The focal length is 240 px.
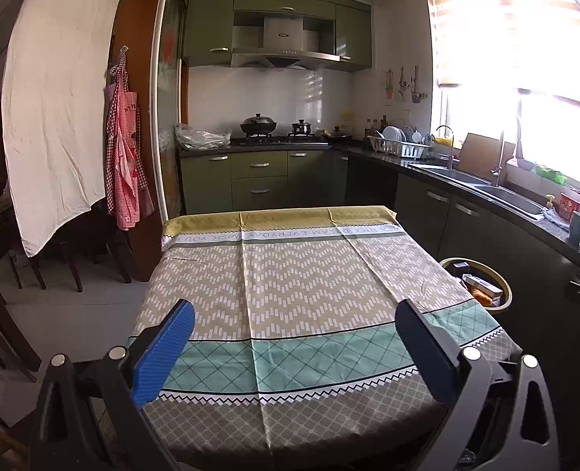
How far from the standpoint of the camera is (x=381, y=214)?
0.69 m

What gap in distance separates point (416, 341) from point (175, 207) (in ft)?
5.88

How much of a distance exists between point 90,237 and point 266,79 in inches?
80.98

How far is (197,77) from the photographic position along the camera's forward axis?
1.86 meters

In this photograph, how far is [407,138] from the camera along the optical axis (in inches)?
64.43

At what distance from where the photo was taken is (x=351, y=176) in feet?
5.69

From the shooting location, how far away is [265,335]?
0.31m

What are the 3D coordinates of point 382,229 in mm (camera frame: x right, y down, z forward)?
(247, -15, 622)

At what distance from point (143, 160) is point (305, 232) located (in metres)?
1.12

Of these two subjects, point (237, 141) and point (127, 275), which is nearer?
point (127, 275)

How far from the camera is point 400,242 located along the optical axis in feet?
1.84

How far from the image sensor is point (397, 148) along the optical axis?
150.3cm

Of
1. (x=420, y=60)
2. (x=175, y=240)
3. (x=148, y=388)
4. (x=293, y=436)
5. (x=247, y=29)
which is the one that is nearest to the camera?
(x=148, y=388)

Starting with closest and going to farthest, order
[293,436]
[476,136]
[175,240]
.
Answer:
[293,436]
[175,240]
[476,136]

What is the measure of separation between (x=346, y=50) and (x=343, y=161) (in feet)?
3.76

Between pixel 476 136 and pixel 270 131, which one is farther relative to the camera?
pixel 270 131

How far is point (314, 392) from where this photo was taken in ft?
0.77

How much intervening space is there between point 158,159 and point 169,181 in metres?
0.34

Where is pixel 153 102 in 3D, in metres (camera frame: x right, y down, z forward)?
(-0.732, -0.709, 1.011)

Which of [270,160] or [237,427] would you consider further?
[270,160]

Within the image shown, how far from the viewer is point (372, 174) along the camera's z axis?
1473mm

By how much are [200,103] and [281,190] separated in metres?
1.19

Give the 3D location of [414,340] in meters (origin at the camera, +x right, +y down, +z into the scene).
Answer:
(0.051, 0.044, 0.085)
